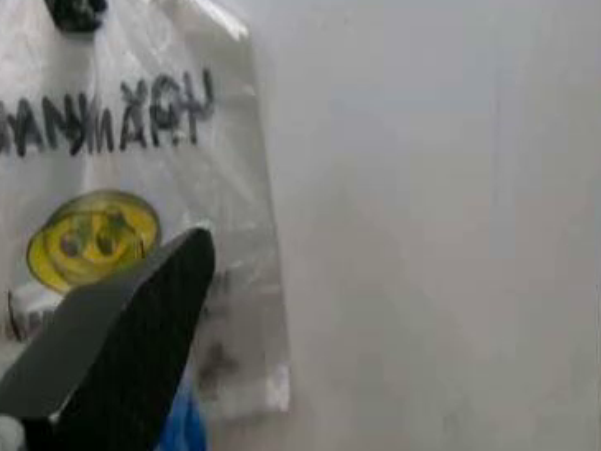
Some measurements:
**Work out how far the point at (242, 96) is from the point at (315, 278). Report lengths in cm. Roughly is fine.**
Somewhere around 16 cm.

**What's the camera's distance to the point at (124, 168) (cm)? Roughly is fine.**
It's roughly 52 cm from the lens.

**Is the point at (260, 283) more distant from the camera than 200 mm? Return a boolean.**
true

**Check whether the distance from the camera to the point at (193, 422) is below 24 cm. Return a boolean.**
false

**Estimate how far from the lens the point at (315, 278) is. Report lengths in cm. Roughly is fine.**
That's 56 cm.

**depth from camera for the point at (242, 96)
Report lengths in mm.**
524 mm from the camera.

